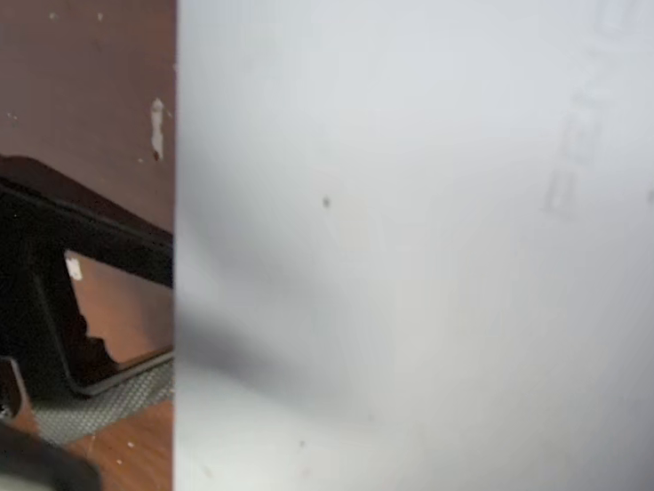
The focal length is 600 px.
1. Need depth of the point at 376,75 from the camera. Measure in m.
About 0.09 m.
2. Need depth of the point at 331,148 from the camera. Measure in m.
About 0.09 m.
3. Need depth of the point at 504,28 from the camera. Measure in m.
About 0.07 m.
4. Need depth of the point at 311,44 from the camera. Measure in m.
About 0.09 m.
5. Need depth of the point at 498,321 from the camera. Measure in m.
About 0.08 m.
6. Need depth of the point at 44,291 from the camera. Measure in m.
About 0.16 m.
